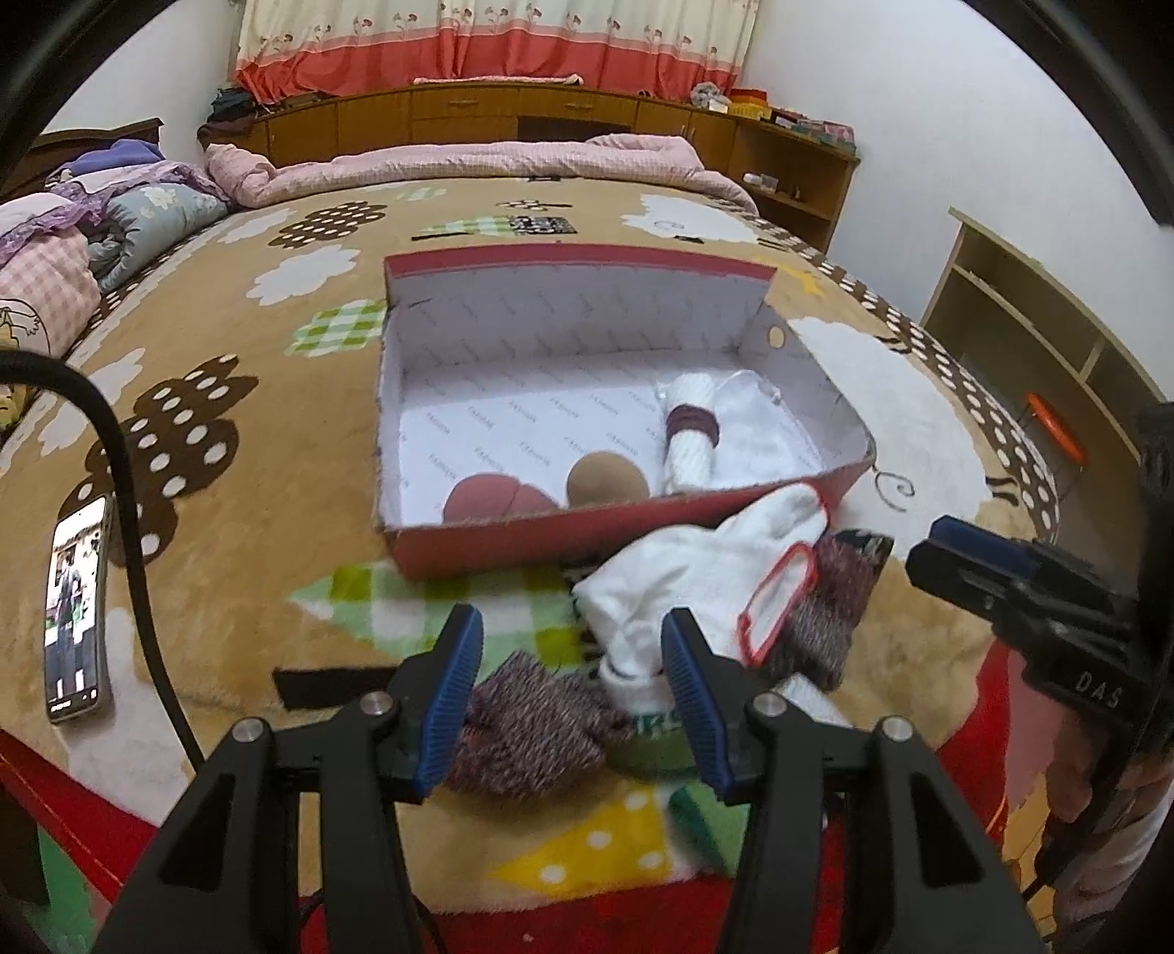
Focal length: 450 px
- In image coordinates, must the white cloth at pixel (764, 433) move up or down to reach the white red-trimmed sock?
- Down.
- which way does the white cloth at pixel (764, 433) need to move to get to the red shoebox? left or right?
- Left.
- The white cloth at pixel (764, 433) stays put; to reach it, must the white red-trimmed sock move farther from the camera or closer to it?
- Farther.
